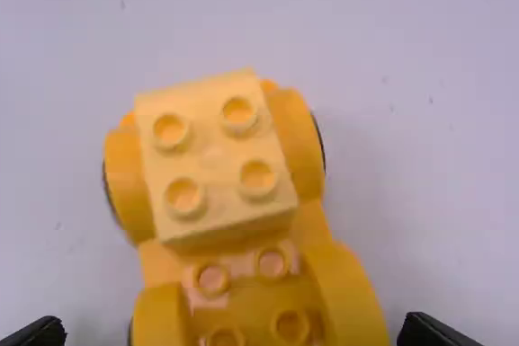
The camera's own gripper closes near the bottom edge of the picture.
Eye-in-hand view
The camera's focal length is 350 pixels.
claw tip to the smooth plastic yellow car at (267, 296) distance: 1.7 centimetres
